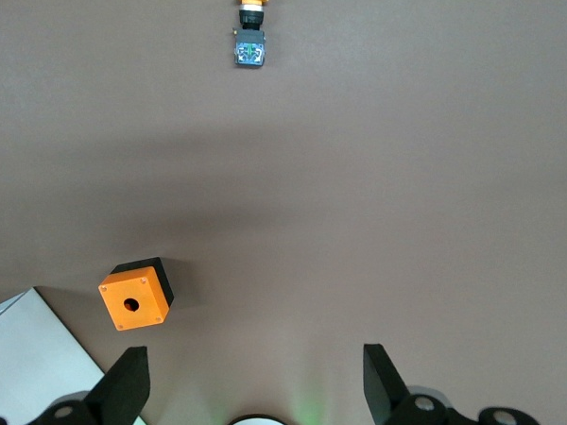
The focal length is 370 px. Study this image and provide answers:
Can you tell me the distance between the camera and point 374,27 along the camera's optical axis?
1.506 ft

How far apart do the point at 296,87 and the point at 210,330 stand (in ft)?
1.326

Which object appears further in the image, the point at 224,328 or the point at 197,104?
the point at 224,328

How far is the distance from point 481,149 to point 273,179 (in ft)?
0.964

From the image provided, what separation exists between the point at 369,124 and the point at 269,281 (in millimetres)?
278

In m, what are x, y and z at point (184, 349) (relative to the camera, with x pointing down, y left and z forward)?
(0.234, 0.168, 0.615)

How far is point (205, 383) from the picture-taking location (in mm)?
640

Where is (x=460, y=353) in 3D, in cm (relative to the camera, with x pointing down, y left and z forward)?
(24.5, -30.7, 62.8)

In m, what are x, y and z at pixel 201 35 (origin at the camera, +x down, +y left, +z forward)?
(-0.222, 0.102, 0.458)

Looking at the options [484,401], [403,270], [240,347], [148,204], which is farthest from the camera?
[484,401]

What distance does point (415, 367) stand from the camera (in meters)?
0.636

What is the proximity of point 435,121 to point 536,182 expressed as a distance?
0.182 metres

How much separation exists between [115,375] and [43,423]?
0.026m

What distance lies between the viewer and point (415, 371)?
0.639 m

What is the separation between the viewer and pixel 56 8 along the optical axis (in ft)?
1.458

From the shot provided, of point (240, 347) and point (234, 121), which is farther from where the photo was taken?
point (240, 347)

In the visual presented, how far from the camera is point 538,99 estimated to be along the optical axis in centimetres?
49.1

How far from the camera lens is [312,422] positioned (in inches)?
26.59

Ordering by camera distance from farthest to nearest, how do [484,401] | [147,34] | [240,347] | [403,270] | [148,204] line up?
[484,401]
[240,347]
[403,270]
[148,204]
[147,34]

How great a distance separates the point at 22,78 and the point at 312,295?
0.505 meters

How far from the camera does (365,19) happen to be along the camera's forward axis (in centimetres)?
45.6

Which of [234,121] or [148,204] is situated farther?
[148,204]

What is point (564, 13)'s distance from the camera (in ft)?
1.504
